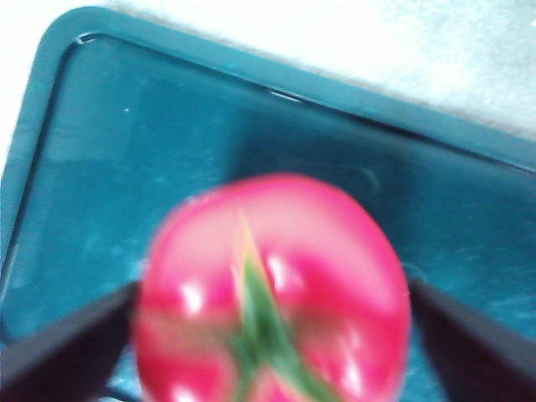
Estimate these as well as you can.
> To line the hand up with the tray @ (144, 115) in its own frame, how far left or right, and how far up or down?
left 5.3 cm and up 4.9 cm
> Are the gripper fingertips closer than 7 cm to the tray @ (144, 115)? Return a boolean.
false
